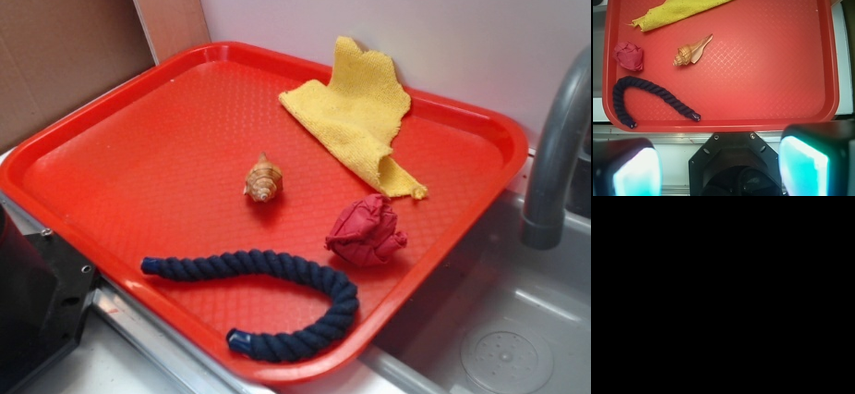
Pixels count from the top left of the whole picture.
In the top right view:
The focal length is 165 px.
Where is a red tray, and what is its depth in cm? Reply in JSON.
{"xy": [779, 43], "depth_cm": 30.2}
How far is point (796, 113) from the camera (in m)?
0.295
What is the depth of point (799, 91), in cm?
29.7
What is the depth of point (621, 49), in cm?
26.8
